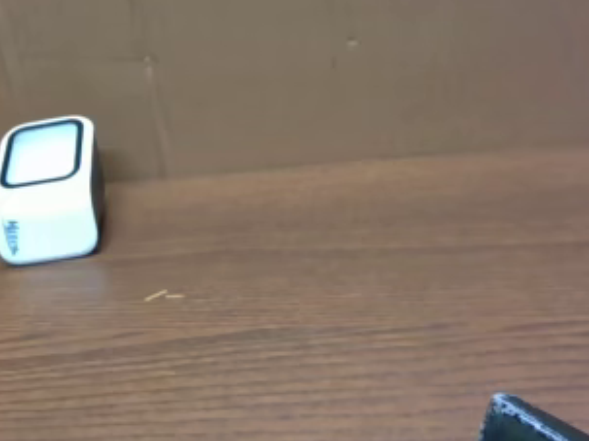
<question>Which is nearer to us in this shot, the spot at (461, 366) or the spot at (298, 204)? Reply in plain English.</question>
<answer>The spot at (461, 366) is nearer the lens.</answer>
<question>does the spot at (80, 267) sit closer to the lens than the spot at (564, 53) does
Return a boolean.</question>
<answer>true</answer>
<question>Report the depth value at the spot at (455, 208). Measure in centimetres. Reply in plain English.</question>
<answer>That's 52.8 cm.</answer>
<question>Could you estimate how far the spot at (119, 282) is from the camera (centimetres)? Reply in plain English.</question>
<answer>Looks like 47.4 cm.</answer>
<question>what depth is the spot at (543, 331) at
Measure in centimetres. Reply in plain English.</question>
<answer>The camera is 39.5 cm from the spot at (543, 331).</answer>
